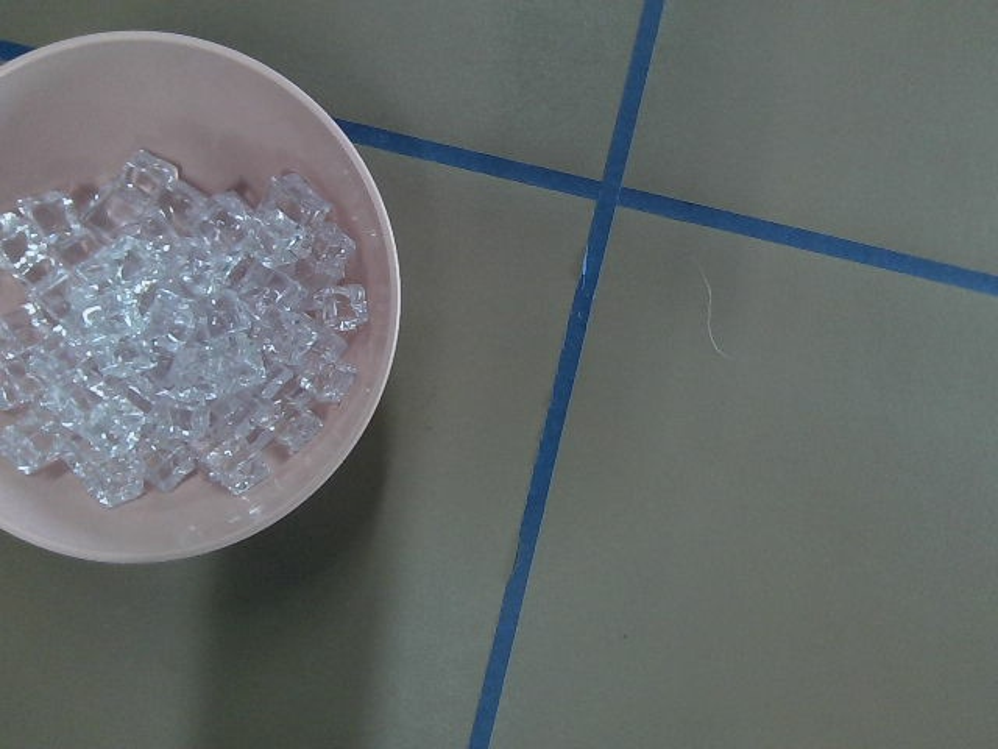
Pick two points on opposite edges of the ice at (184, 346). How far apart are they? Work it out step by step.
Actual span ≈ 13.8 cm
Edges: (184, 181), (184, 478)
Span in pixels = 478 - 181 = 297 px
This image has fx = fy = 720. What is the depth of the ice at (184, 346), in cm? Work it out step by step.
Distance = focal length · actual span / span in pixels = 720 · 13.8 / 297 = 33.5 cm
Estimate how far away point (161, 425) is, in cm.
31.9
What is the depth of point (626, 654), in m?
0.372
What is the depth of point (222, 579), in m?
0.367
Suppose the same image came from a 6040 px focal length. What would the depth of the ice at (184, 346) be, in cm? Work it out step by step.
Distance = focal length · actual span / span in pixels = 6040 · 13.8 / 297 = 280.6 cm
